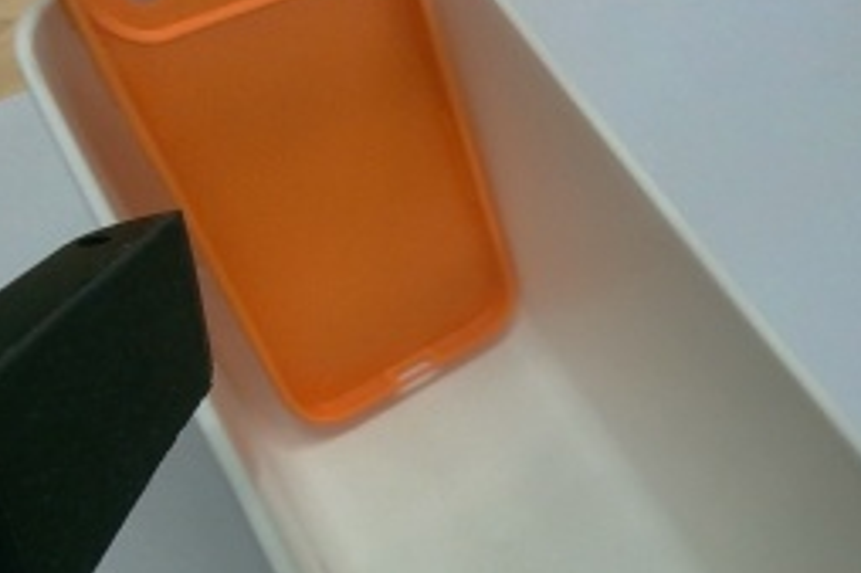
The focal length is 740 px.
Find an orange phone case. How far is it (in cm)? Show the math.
Position in the image: (286, 154)
Endpoints: (161, 171), (431, 22)
Apparent size = √((431 − 161)² + (171 − 22)²) = 308 px
Actual size ≈ 7.4 cm
Depth = focal length × actual size ÷ apparent size = 740 × 7.4 ÷ 308 = 17.8 cm
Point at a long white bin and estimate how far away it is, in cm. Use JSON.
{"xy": [676, 459], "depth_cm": 19.5}
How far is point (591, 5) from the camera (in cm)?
30.4
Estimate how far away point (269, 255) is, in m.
0.19
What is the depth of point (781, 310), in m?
0.25
